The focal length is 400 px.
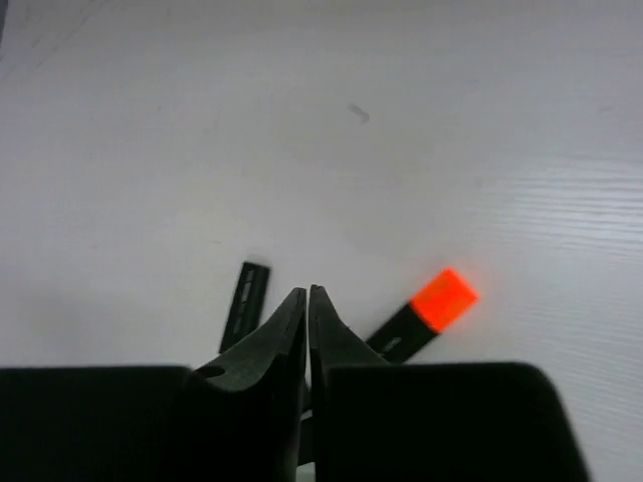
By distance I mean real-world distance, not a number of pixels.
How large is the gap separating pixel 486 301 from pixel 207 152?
0.25m

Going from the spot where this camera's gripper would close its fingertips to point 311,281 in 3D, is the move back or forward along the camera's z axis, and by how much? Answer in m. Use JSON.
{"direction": "forward", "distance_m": 0.137}

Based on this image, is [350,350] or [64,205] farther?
[64,205]

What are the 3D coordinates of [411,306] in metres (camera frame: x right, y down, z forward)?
(0.054, 0.038, 0.242)

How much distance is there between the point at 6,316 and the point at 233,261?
0.31 m

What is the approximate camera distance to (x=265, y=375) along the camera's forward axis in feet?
0.23

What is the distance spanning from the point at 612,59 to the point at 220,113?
27.5cm

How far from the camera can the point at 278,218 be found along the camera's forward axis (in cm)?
30.3

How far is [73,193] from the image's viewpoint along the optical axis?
40.5 cm

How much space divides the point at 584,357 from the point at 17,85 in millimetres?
618

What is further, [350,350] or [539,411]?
[350,350]

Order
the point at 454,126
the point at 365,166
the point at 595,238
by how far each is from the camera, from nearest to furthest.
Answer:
the point at 595,238
the point at 454,126
the point at 365,166

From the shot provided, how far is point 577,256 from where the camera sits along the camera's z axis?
0.22m

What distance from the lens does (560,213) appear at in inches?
8.93

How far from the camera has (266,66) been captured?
1.050 feet

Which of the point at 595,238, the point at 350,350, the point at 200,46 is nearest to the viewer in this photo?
the point at 350,350

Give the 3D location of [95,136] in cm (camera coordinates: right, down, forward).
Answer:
(-23.1, -10.9, 39.9)

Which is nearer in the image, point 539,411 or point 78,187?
point 539,411

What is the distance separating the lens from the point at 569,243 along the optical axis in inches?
8.81

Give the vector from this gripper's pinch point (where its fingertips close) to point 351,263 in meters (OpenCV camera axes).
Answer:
(0.024, -0.006, 0.127)

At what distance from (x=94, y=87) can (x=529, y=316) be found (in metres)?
0.45

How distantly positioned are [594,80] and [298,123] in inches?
7.52

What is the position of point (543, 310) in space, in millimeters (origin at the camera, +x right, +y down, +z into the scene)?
(126, 38, 226)

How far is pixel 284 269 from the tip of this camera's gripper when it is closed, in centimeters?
14.9

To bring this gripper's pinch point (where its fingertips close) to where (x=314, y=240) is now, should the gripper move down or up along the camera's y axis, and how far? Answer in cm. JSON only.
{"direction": "up", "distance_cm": 2.2}

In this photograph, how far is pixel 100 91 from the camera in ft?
1.32

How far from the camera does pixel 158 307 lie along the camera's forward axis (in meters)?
0.34
